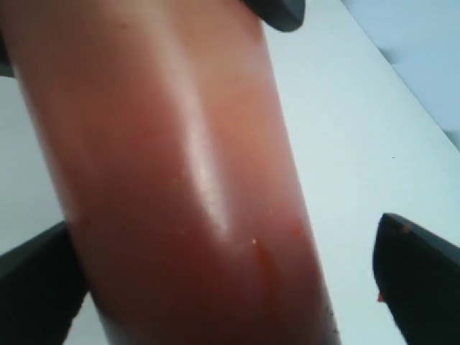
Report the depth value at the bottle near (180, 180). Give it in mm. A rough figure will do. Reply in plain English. Looking through the camera, the bottle near (180, 180) is about 77 millimeters away.
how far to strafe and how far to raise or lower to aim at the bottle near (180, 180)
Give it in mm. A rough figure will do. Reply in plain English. The lateral and vertical move bringing the gripper in line with the bottle near (180, 180) is 12 millimeters left and 42 millimeters up.
